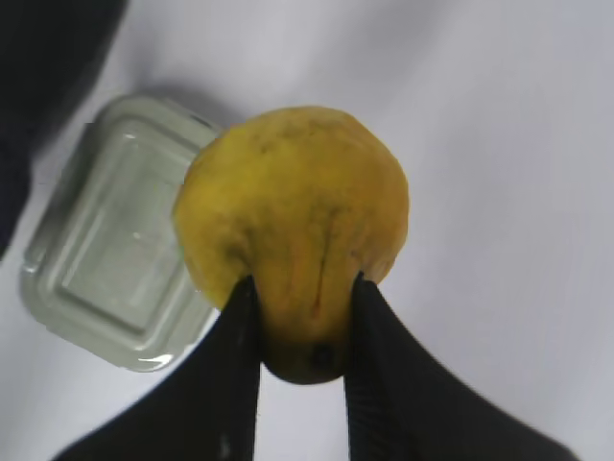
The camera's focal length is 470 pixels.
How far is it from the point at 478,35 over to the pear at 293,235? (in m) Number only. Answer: 0.267
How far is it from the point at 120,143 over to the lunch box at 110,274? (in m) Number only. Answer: 0.073
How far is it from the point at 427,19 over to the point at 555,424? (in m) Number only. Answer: 0.293
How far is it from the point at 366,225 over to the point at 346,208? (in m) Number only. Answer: 0.007
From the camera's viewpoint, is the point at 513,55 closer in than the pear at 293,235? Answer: No.
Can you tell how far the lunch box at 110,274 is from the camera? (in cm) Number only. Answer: 26.4
